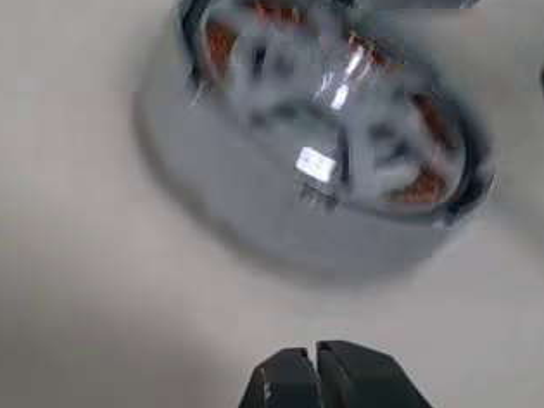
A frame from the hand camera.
the motor housing near column 318, row 132 distance from the spot at pixel column 417, row 70 (centimetres) ... 4.4
true distance the spot at pixel column 132, row 213 to the spot at pixel column 413, row 109 (centimetres) ... 8.0
the motor housing near column 318, row 132 camera distance (centimetres) ... 16.6
the spot at pixel column 406, row 90 depth (from camera) (centimetres) ... 18.8
